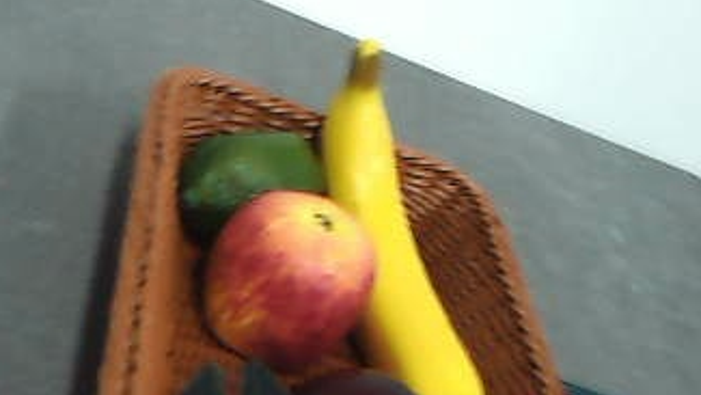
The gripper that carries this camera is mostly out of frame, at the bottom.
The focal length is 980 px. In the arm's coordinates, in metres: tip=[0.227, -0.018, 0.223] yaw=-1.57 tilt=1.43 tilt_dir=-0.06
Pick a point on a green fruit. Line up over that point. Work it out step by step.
Green fruit: at (244, 175)
Where the gripper would land: below the image
Offset right in the image: about 0.055 m
Offset up in the image: about 0.287 m
Image right, in the arm's axes = (cos(yaw), sin(yaw)) = (cos(-1.57), sin(-1.57)) = (0.001, -1.000)
Image up, in the arm's axes = (-sin(yaw), cos(yaw)) = (1.000, 0.001)
Move = offset right * image right + offset up * image up = 0.055 * (0.001, -1.000) + 0.287 * (1.000, 0.001) = (0.287, -0.055) m
Goal = tip + move = (0.227, -0.018) + (0.287, -0.055) = (0.514, -0.073) m
Distance to move = sqrt(0.287^2 + (-0.055)^2) = 0.292 m
Lined up to begin with (within 0.02 m)? 0.292 >= 0.02, so no
